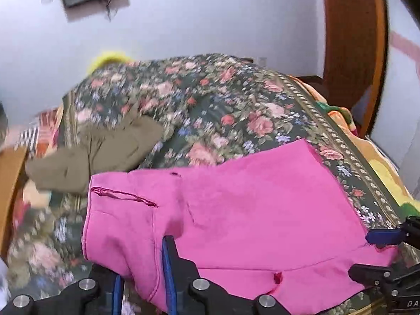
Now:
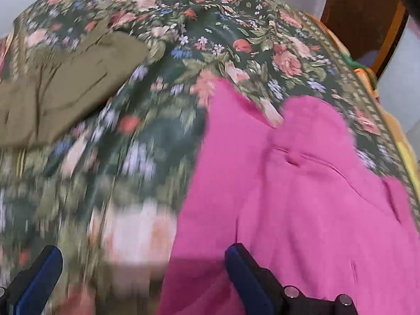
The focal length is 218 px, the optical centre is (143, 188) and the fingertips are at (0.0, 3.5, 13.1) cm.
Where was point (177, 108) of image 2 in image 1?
[177, 166]
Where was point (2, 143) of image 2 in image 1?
[64, 189]
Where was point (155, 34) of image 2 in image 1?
[168, 118]
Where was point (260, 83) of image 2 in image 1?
[236, 145]
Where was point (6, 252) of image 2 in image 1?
[62, 257]
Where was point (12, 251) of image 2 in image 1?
[66, 257]
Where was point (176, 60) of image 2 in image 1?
[181, 137]
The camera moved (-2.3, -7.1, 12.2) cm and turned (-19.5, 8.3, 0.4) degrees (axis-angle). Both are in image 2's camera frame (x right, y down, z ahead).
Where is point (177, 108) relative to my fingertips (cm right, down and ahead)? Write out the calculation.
In image 1: (177, 166)
Lens distortion: small
Corrected for the turn = (177, 166) rotated by (19.5, -8.3, -0.4) degrees = (146, 86)
Disparity in x = 146 − 177 = -31 px
Pixels from centre = 146 − 143 = 3 px
Depth = (focal length × move right − pixels from centre × move ahead) ÷ disparity = (218 × (-2.3) − 3 × 12.2) ÷ (-31) = (-501.4 − 36.6) ÷ (-31) = -538 ÷ (-31) = 17.4 cm
Right of the camera ≈ 2.8 cm
Down from the camera ≈ -6.8 cm
From the fingertips = (right, down, depth) − fingertips = (2.8, -6.8, 17.4) − (0.0, 3.5, 13.1) = (2.8, -10.3, 4.3) cm
Is that point where the fingertips would close? no
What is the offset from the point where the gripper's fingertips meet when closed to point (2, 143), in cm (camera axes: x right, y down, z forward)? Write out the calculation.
In image 1: (64, 189)
Lens distortion: too large to triangulate
Depth by eye ≈ 26.1 cm
Right of the camera ≈ -20.3 cm
Down from the camera ≈ -6.5 cm
From the fingertips = (right, down, depth) − fingertips = (-20.3, -6.5, 26.1) − (0.0, 3.5, 13.1) = (-20.3, -10.0, 13.0) cm
Is that point where the fingertips would close? no
